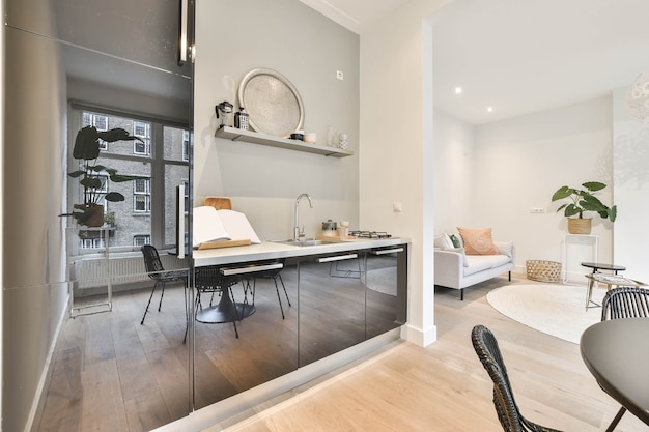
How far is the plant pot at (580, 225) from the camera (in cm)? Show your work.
Endpoints: (567, 226), (591, 226)
Actual size ~ 40.9 cm
Size in pixels = 591 - 567 = 24 px
Focal length ~ 290 px
Distance = focal length * actual size / size in pixels = 290 * 40.9 / 24 = 494.2 cm
